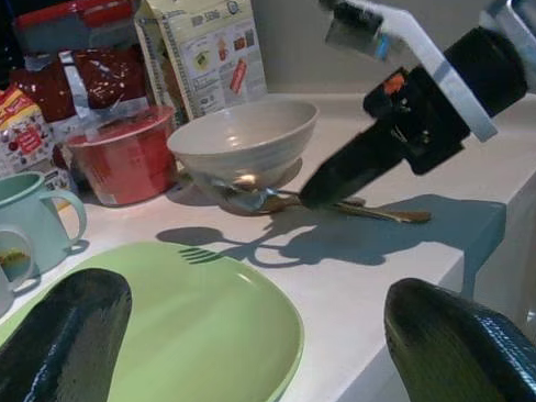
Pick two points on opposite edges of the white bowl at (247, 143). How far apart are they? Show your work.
Physical span ~ 14.3 cm
Endpoints: (168, 143), (305, 143)
Span in pixels = 305 - 168 = 137 px
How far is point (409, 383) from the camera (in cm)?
9.2
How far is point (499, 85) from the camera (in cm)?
23.0
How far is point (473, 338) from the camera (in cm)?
7.0
